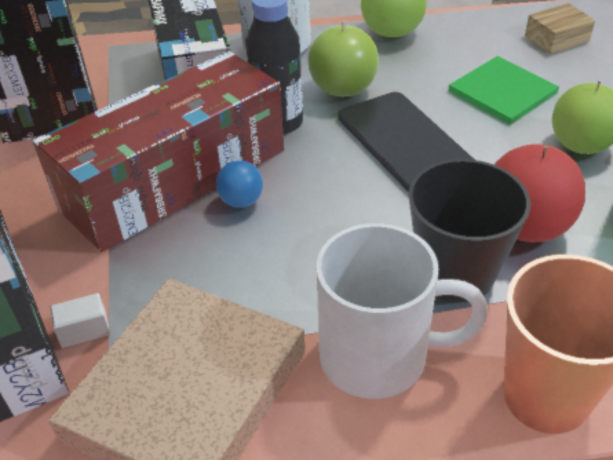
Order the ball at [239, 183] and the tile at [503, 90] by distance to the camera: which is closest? The ball
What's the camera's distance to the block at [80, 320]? 54.1 centimeters
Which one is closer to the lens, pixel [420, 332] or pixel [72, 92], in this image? Pixel [420, 332]
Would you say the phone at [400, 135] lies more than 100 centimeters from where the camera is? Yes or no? No
